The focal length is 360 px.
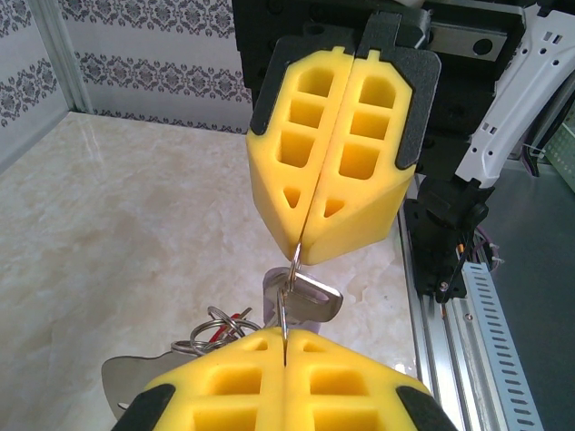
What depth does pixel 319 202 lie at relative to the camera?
99mm

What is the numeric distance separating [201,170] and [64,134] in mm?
311

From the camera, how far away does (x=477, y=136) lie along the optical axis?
0.436 meters

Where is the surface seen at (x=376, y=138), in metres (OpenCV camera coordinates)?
(0.027, -0.023, 0.109)

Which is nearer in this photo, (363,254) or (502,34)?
(502,34)

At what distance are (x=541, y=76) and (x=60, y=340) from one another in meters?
0.622

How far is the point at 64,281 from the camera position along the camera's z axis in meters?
0.477

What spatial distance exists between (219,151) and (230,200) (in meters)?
0.152

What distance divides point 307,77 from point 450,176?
8.9 cm

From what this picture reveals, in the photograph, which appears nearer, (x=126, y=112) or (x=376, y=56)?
(x=376, y=56)

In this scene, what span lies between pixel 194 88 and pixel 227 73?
0.300 feet

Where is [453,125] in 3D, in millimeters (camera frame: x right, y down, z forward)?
(68, -37, 147)

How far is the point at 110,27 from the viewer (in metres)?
0.719

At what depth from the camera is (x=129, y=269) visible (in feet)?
1.641

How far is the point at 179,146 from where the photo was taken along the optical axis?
2.363ft

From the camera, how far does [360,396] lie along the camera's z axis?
0.202 ft

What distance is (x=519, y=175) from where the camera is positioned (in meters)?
0.734

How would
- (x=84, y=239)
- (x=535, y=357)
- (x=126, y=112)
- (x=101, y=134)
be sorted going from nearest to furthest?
(x=535, y=357)
(x=84, y=239)
(x=101, y=134)
(x=126, y=112)

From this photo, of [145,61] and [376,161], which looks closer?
[376,161]

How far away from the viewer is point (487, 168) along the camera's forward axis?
438 mm

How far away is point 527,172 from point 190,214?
26.80 inches

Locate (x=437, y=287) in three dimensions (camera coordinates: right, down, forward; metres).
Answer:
(0.213, 0.102, 0.507)

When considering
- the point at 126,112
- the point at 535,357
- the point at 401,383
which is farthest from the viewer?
the point at 126,112
